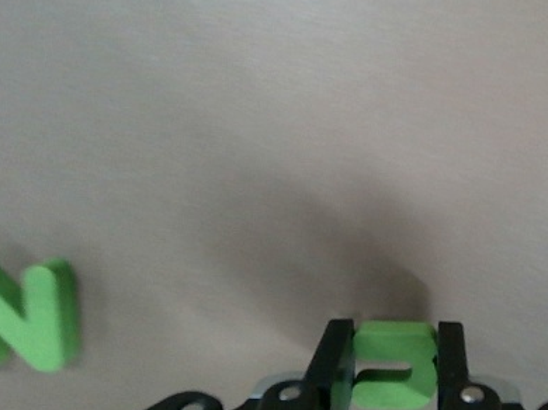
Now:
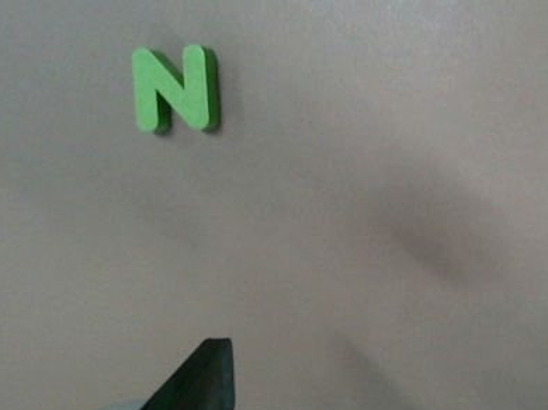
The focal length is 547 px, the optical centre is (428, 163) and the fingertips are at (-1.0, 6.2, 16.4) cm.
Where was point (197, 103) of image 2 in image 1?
[44, 338]
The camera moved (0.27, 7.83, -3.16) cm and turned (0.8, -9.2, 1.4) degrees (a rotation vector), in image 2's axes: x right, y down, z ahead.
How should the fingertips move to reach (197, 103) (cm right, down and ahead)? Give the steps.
Same point in image 1: (44, 338)
Lens distortion: small
Corrected for the turn = (44, 338) rotated by (-0.8, 9.2, -1.4) degrees = (165, 338)
Disparity in y = 338 − 103 = 235 px
Pixels from centre = 338 − 163 = 175 px
Depth = (focal length × move down − pixels from centre × move ahead) ÷ disparity = (547 × 7.83 − 175 × (-3.16)) ÷ 235 = (4283.01 − (-553)) ÷ 235 = 4836.01 ÷ 235 = 20.6 cm
Right of the camera = (x − centre x) × depth ÷ focal length = (197 − 428) × 20.6 ÷ 547 = -8.7 cm
Down from the camera = (y − centre y) × depth ÷ focal length = (103 − 163) × 20.6 ÷ 547 = -2.3 cm
From the fingertips = (right, down, depth) − fingertips = (-8.7, -2.3, 20.6) − (-1.0, 6.2, 16.4) = (-7.7, -8.5, 4.2) cm
Between the fingers? no
